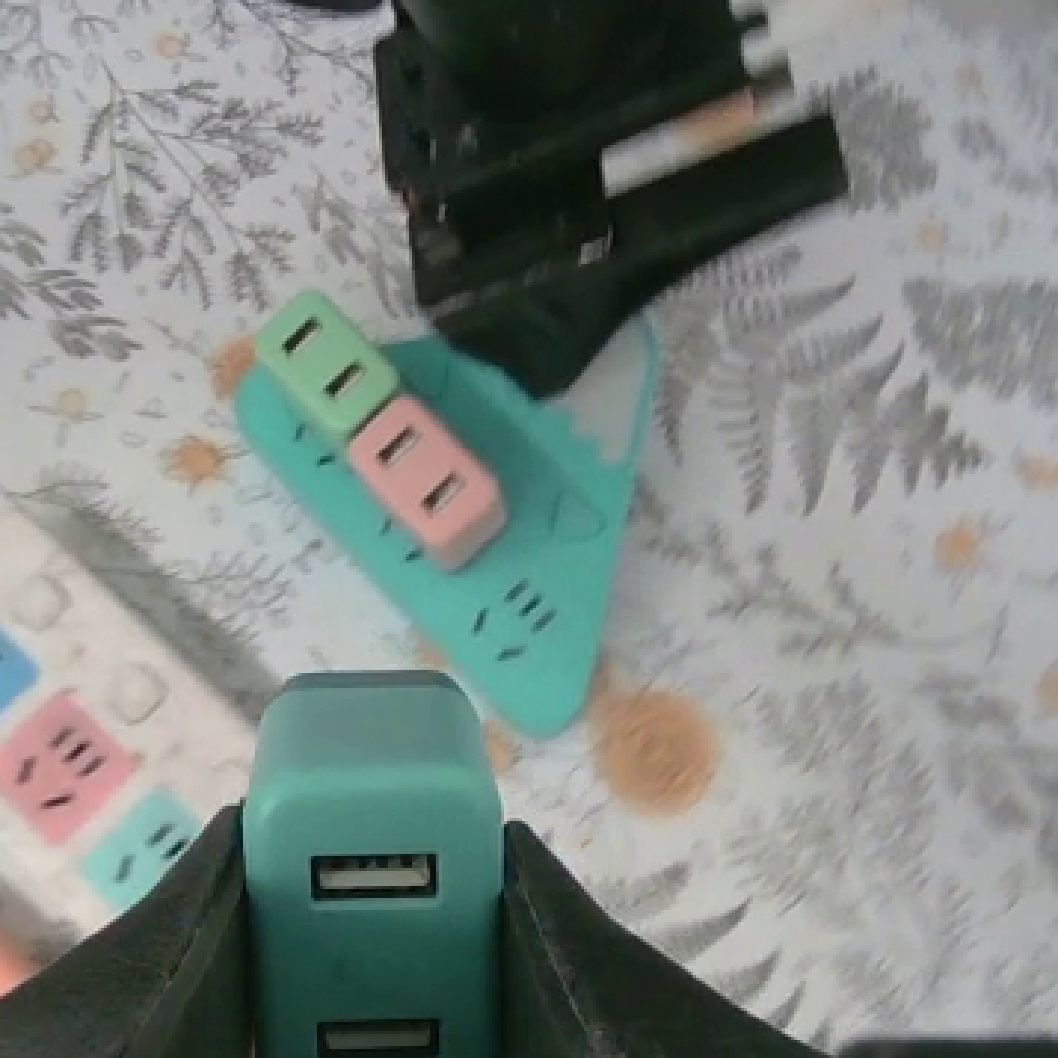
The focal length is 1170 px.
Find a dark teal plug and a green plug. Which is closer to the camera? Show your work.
Dark teal plug: pixel (371, 979), depth ≈ 11.8 cm
Green plug: pixel (324, 363), depth ≈ 32.3 cm
Comparison: 11.8 < 32.3
Closer: dark teal plug
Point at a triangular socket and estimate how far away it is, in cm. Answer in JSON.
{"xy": [546, 594], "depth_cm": 35.7}
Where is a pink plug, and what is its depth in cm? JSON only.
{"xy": [431, 475], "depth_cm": 31.6}
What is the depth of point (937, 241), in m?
0.429
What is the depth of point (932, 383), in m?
0.416
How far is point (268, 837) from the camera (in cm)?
11.6
